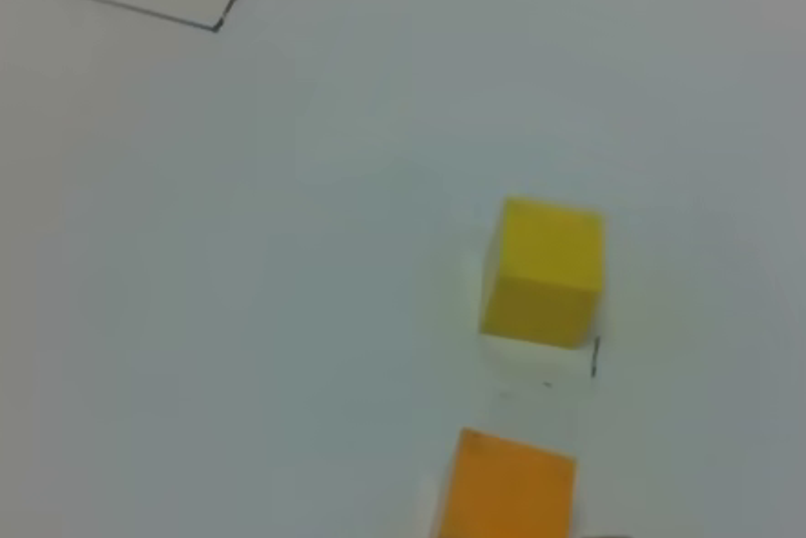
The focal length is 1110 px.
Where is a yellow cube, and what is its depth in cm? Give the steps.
Position in the image: (544, 267)
Endpoints: (533, 341), (558, 205)
Apparent size = √((558 - 533)² + (341 - 205)²) = 138 px
Real size ≈ 5.5 cm
Distance = focal length · real size / apparent size = 1110 · 5.5 / 138 = 44.2 cm
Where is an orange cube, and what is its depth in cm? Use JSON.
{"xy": [502, 515], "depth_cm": 35.5}
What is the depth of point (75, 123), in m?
0.48
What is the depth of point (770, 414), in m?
0.45
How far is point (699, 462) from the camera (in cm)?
42.7
